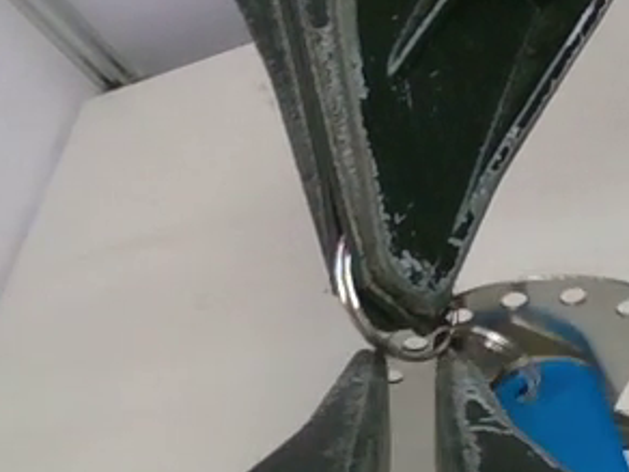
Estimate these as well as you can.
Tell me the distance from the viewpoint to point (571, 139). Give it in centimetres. 60.8
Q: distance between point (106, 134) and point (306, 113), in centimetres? 84.1
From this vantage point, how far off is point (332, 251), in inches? 5.3
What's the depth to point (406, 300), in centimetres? 13.1
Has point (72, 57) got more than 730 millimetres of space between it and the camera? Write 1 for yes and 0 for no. 1
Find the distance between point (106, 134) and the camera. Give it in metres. 0.953
